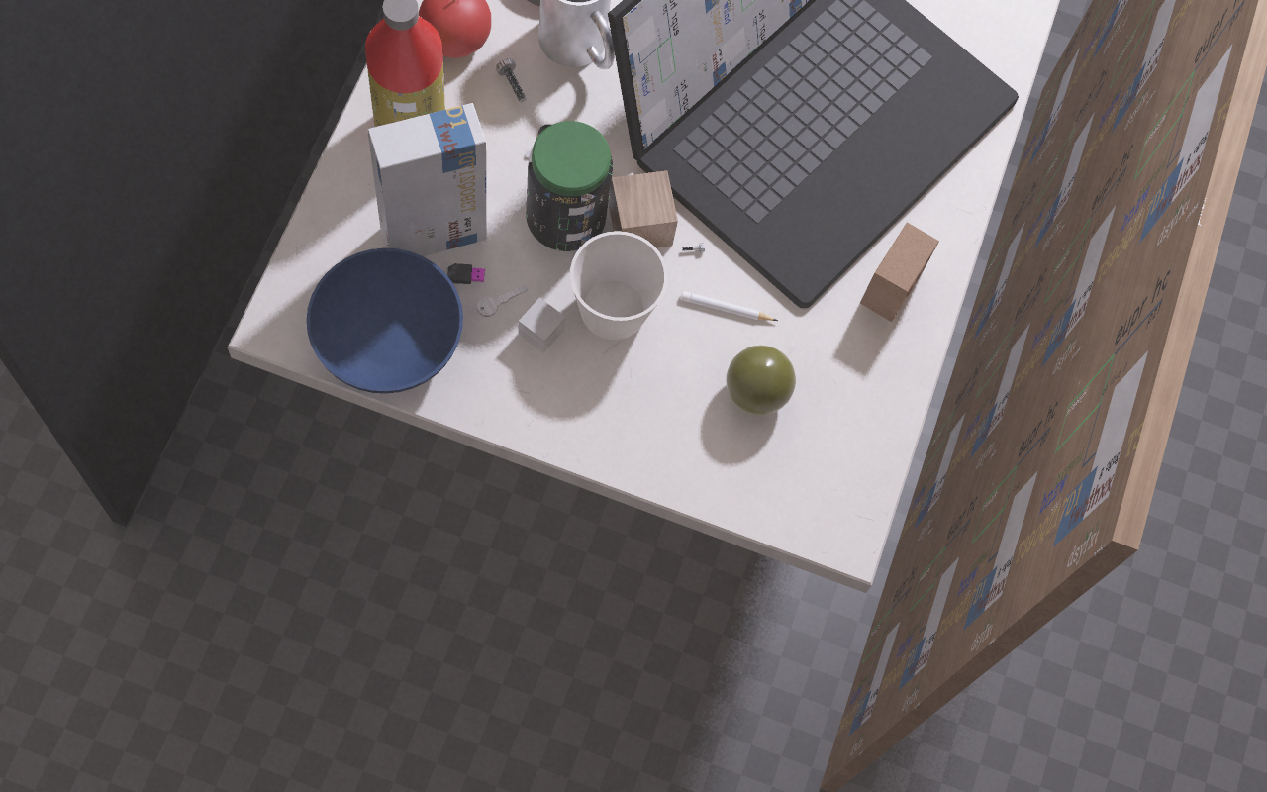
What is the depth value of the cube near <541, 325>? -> 5.3 ft, roughly.
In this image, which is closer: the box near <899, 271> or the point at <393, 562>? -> Pretty sure it's the box near <899, 271>.
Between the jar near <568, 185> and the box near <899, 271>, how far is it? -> ~1.0 ft
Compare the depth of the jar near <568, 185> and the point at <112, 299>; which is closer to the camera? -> The jar near <568, 185> is in front.
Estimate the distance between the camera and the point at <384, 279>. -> It's about 5.4 ft away.
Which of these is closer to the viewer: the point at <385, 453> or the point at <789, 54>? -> Going with the point at <789, 54>.
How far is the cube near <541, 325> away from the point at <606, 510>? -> Approximately 3.1 ft.
